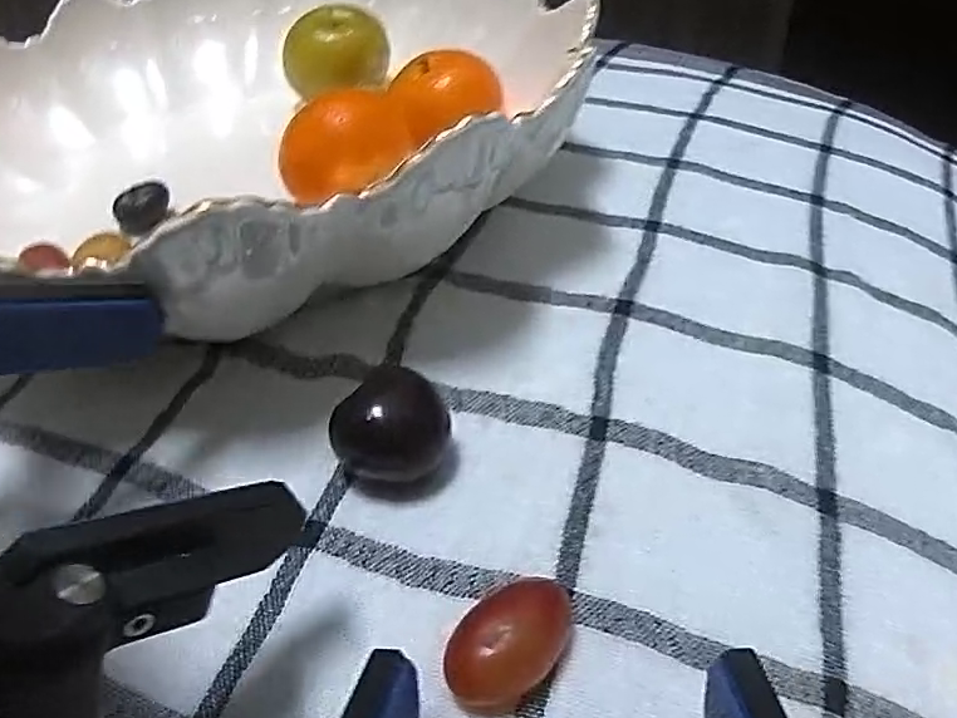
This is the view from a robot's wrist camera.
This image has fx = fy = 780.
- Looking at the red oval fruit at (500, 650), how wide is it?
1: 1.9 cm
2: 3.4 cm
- 1
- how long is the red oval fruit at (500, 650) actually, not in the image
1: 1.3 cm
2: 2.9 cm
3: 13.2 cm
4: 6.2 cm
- 2
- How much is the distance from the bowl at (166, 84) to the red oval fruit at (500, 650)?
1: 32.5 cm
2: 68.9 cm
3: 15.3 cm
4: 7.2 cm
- 1
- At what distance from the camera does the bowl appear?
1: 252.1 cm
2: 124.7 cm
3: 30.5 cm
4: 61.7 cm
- 3
